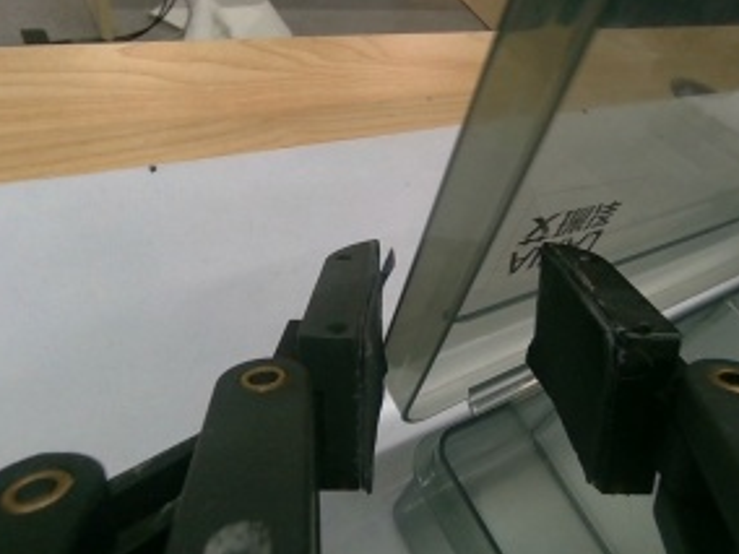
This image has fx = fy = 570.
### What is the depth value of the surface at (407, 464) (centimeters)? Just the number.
13.8

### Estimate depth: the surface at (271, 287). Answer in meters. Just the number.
0.167

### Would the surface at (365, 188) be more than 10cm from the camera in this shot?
yes

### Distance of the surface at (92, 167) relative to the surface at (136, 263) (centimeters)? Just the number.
6.8

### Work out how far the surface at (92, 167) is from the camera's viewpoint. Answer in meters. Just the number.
0.208

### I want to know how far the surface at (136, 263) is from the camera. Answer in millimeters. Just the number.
162

